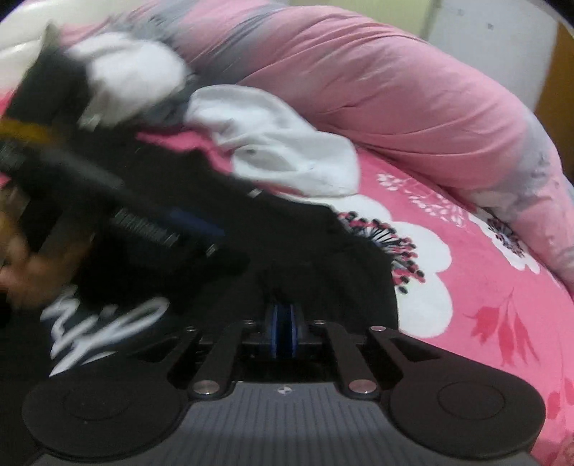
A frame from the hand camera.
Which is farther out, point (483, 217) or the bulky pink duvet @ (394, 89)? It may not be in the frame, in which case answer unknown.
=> Point (483, 217)
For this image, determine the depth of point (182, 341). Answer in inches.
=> Approx. 3.1 in
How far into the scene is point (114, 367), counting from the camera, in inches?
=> Approx. 2.2 in
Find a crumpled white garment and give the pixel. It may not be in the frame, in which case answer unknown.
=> (280, 151)
